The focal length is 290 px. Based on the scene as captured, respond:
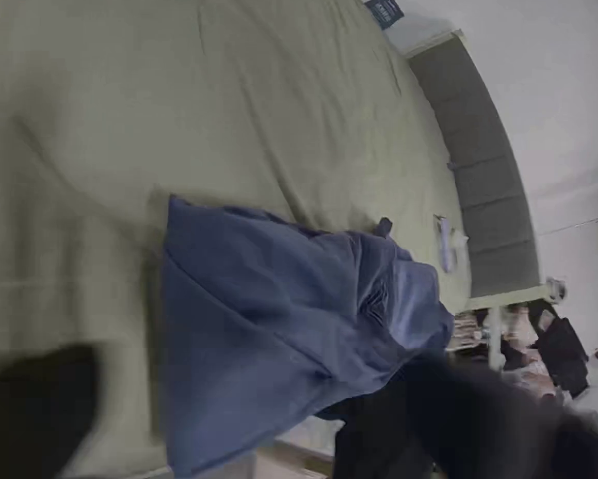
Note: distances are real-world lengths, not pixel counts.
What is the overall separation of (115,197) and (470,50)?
179.0 cm

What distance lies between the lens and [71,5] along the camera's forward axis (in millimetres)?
97

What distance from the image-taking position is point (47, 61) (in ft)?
0.30

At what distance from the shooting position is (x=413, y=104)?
0.82 meters

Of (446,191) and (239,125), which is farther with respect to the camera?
(446,191)

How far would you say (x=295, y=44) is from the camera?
0.973 ft

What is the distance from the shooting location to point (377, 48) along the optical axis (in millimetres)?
680

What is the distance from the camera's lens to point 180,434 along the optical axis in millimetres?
90

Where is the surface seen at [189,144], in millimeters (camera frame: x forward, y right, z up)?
(159, -64, 56)

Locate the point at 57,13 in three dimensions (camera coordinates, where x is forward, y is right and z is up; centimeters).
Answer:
(9.0, -13.2, 12.7)

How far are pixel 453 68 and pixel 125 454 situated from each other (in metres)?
1.48

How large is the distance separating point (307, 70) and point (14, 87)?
29.8 centimetres

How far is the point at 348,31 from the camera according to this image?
50.1 cm

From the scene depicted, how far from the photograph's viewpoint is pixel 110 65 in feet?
0.39

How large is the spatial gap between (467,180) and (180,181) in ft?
3.65

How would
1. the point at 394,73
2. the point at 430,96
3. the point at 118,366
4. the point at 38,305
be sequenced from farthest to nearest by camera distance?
the point at 430,96, the point at 394,73, the point at 118,366, the point at 38,305

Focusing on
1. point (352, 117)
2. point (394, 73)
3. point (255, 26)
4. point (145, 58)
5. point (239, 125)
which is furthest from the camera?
point (394, 73)

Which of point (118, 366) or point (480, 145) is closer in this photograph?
point (118, 366)

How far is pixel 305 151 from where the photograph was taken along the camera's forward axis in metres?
0.26

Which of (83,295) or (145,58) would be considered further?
(145,58)

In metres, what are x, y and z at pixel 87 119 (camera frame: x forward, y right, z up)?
(0.110, -0.103, 0.059)

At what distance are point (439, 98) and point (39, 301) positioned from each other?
4.499 ft

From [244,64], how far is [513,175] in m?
1.08
